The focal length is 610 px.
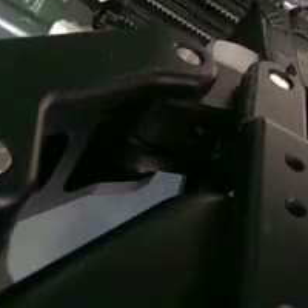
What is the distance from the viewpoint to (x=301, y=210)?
8.4 centimetres

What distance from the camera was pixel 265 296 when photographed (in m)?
0.07

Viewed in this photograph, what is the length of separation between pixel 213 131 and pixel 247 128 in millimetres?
16

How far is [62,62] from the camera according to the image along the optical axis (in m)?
0.09

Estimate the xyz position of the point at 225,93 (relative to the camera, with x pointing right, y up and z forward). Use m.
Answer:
(0.014, 0.012, 0.115)

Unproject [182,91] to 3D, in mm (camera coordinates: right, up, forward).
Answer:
(5, 11, 105)

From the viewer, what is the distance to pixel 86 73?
9.4cm

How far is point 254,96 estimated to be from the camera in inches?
4.29

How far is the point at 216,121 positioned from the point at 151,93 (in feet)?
0.05

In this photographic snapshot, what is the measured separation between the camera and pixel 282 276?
0.233ft

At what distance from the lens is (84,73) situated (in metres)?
0.09

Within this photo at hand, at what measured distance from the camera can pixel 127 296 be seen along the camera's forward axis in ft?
0.23

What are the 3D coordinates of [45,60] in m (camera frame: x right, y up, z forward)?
(-0.016, 0.014, 0.093)

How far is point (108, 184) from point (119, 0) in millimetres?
75

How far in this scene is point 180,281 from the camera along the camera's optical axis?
0.07 meters
